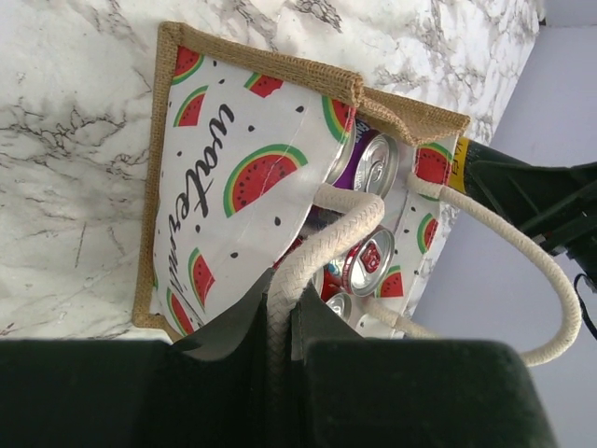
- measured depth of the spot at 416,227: 29.0 cm.
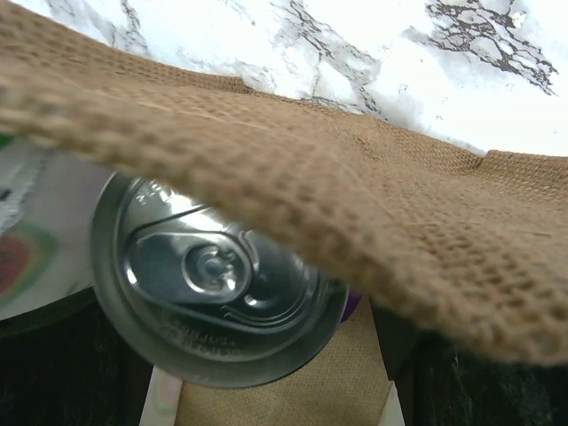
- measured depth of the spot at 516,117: 16.3 cm.
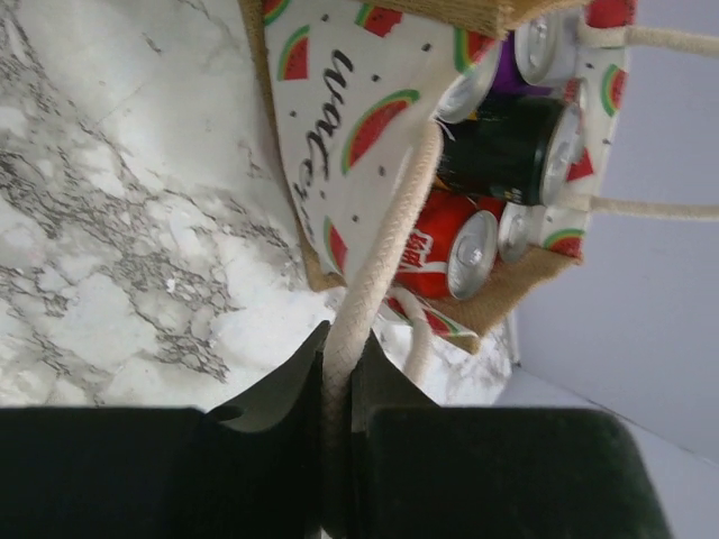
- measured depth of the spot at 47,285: 21.3 cm.
